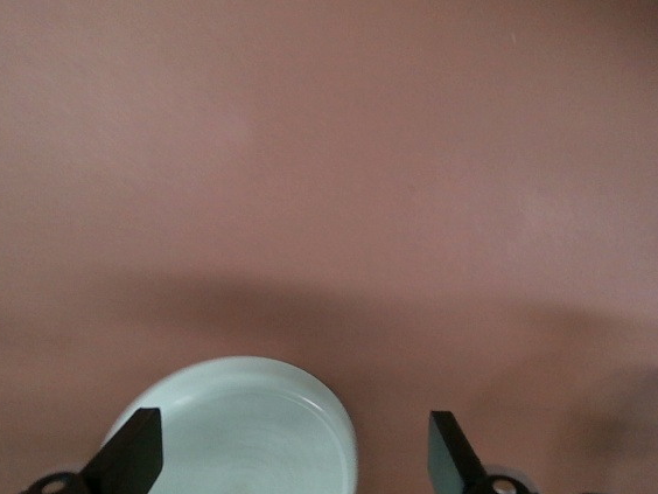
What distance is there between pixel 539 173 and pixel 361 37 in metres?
0.17

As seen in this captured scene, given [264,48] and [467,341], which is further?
[467,341]

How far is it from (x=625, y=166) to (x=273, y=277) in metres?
0.29

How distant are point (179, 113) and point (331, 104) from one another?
0.323 ft

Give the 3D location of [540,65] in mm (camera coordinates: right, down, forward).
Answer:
(154, -131, 328)

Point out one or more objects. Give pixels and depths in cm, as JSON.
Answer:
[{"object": "green plate", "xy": [240, 449], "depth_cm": 28.2}]

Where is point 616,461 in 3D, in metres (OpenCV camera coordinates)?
(0.250, 0.187, 0.392)

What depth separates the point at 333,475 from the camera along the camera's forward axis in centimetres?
30.3

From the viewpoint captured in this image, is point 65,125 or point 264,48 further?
point 264,48

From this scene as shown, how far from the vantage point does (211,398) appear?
0.902 feet

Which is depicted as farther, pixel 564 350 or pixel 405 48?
pixel 564 350

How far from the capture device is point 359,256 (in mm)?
321

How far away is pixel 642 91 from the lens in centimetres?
35.2

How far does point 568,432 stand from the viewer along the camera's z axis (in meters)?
0.38

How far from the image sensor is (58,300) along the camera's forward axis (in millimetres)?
269

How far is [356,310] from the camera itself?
32.4 cm

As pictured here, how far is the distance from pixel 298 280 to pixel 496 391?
18.4 centimetres

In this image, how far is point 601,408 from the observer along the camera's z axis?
38.1 centimetres
